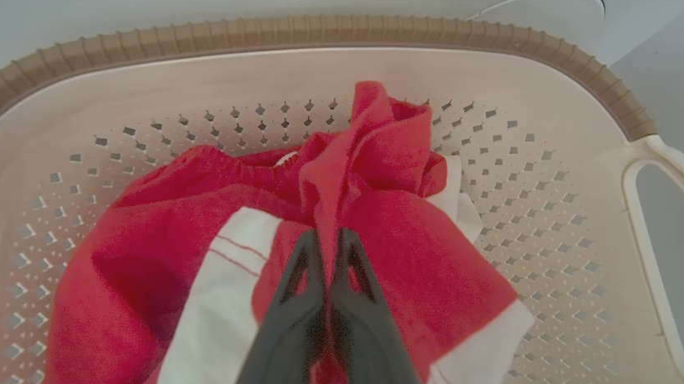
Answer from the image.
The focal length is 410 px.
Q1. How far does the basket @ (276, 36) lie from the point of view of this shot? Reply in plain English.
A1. The camera is separated from the basket @ (276, 36) by 18.0 centimeters.

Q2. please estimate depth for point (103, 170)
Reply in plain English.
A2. Relative to the camera, point (103, 170) sits at a depth of 20.4 centimeters.

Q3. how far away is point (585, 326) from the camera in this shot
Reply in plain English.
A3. Measured from the camera, point (585, 326) is 20.5 centimeters away.

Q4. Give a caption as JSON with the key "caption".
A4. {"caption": "A gripper pinching red and white fabric in a perforated laundry basket"}

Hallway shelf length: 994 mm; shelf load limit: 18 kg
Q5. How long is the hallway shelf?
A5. 994 mm

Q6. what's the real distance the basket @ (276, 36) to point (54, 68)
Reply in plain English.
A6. The segment joining the basket @ (276, 36) and point (54, 68) has a length of 9.9 centimeters.

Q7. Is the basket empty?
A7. No, it isn't.

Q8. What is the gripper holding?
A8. Red fabric

